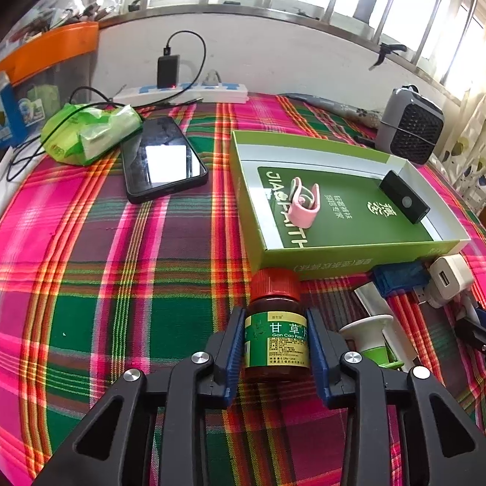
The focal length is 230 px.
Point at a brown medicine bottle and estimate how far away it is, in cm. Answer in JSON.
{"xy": [277, 355], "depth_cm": 8.9}
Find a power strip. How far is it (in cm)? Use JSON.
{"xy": [225, 92], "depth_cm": 32.5}
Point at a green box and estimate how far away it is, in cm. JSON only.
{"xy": [358, 230], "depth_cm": 19.2}
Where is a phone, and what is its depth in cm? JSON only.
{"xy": [161, 162], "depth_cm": 18.4}
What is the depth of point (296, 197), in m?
0.169
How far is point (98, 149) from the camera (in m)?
0.167
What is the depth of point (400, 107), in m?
0.254
